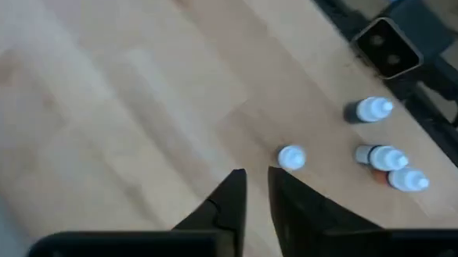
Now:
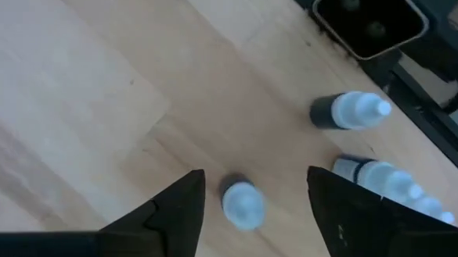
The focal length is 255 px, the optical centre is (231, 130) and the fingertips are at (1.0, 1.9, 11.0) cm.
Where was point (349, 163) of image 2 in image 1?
[367, 147]
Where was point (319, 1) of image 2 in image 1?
[357, 37]
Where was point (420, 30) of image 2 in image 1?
[417, 62]
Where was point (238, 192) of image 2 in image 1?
[289, 152]
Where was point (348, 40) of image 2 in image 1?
[376, 64]
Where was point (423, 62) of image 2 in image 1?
[430, 85]
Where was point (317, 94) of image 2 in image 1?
[351, 99]
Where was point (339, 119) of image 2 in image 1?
[360, 115]
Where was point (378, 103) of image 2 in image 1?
[384, 103]
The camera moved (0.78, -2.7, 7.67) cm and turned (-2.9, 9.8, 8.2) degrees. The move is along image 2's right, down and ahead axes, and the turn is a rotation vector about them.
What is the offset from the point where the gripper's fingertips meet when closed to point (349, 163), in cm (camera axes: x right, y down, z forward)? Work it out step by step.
Same point in image 1: (367, 147)
Lens distortion: small
With the camera's turn undone = (367, 147) rotated by (2.9, -9.8, -8.2) degrees = (315, 118)
Disparity in y = 118 - 163 = -45 px
Pixels from centre = 118 - 130 = -12 px
Depth = (focal length * move down - pixels from centre * move ahead) / disparity = (255 * (-2.7) - (-12) * 7.67) / (-45) = (-688.5 - (-92.04)) / (-45) = -596.46 / (-45) = 13.3 cm
Right of the camera = (x - centre x) * depth / focal length = (349 - 231) * 13.3 / 255 = 6.2 cm
Down from the camera = (y - centre y) * depth / focal length = (163 - 130) * 13.3 / 255 = 1.7 cm
From the fingertips = (right, down, depth) - fingertips = (6.2, 1.7, 13.3) - (1.0, 1.9, 11.0) = (5.2, -0.2, 2.3) cm
Between the fingers? no
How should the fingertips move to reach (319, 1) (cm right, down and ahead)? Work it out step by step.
Same point in image 1: (357, 37)
Lens distortion: small, but there's too little parallax to triangulate reliably
Depth by eye: about 12.7 cm
Right of the camera = (x - centre x) * depth / focal length = (319 - 231) * 12.7 / 255 = 4.4 cm
Down from the camera = (y - centre y) * depth / focal length = (1 - 130) * 12.7 / 255 = -6.4 cm
From the fingertips = (right, down, depth) - fingertips = (4.4, -6.4, 12.7) - (1.0, 1.9, 11.0) = (3.4, -8.3, 1.7) cm
Between the fingers? no
